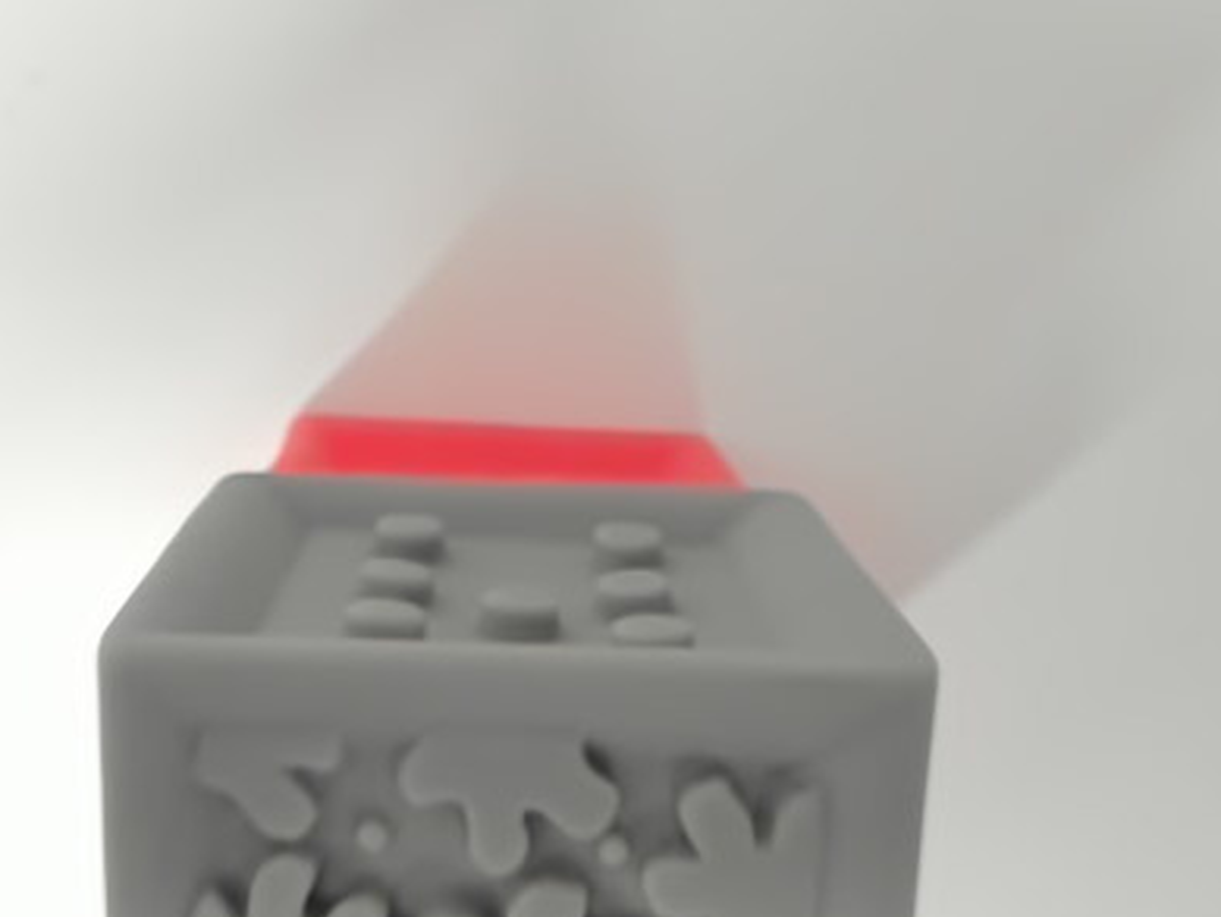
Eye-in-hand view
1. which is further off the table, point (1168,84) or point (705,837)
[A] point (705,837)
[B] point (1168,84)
A
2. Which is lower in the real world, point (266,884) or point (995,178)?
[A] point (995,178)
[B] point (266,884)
A
